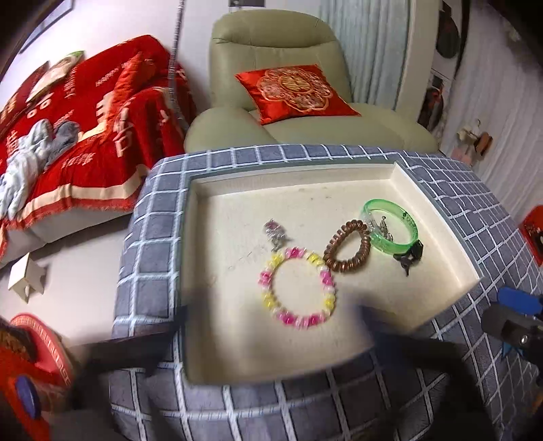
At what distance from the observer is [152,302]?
157 millimetres

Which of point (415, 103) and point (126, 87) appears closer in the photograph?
point (126, 87)

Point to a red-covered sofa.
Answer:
(85,129)

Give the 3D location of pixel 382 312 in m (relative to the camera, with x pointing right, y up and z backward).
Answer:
(0.095, -0.070, -0.156)

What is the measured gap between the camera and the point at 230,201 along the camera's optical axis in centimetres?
24.1

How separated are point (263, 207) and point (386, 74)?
3.731 feet

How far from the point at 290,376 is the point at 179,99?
115.5cm

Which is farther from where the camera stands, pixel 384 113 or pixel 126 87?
pixel 384 113

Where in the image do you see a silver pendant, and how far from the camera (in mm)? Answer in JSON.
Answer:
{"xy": [276, 234], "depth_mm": 201}

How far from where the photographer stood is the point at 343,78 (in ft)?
3.029

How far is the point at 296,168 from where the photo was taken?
0.245 meters

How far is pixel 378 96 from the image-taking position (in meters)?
0.870

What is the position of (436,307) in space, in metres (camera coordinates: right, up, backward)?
(0.164, -0.076, -0.154)

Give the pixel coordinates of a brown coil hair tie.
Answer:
(364,244)

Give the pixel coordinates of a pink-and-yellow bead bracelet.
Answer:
[327, 276]

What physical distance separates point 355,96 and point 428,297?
127.6 cm

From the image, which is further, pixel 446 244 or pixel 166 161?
pixel 166 161

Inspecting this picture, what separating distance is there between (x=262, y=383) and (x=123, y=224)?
3.738ft

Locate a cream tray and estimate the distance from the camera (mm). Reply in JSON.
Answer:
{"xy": [217, 339], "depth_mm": 142}

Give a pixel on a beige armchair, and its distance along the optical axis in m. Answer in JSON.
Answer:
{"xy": [305, 112], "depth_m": 0.671}

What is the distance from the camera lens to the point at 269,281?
0.172 m

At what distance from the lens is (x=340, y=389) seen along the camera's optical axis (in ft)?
0.388

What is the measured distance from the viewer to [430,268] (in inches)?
7.25
